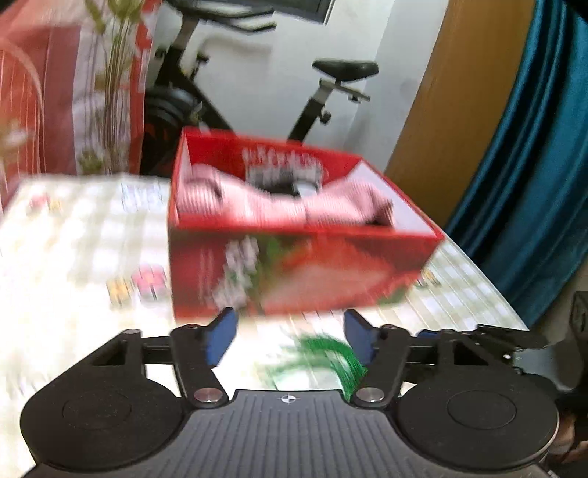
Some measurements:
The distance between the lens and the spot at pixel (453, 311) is 15.5 inches.
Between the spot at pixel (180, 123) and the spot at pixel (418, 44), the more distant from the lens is the spot at pixel (180, 123).
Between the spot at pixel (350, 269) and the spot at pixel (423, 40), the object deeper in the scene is the spot at pixel (423, 40).
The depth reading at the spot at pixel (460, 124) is 26.1 inches.
